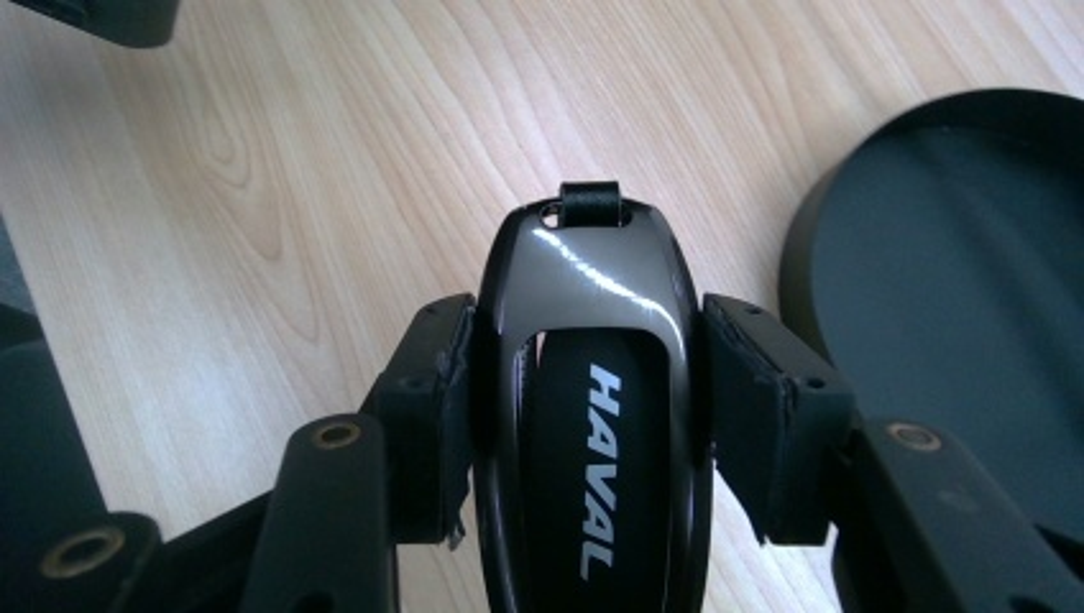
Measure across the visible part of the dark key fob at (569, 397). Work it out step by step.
Physical size ≈ 3.3 cm
Endpoints: (476, 397), (699, 397)
Size in pixels = 699 - 476 = 223 px
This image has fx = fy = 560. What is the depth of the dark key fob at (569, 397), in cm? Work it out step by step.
Depth = focal length · physical size / size in pixels = 560 · 3.3 / 223 = 8.3 cm
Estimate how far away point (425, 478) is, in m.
0.07
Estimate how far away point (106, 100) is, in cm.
24.8
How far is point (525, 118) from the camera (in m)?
0.24
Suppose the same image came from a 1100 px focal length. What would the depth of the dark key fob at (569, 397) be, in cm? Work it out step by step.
Depth = focal length · physical size / size in pixels = 1100 · 3.3 / 223 = 16.3 cm
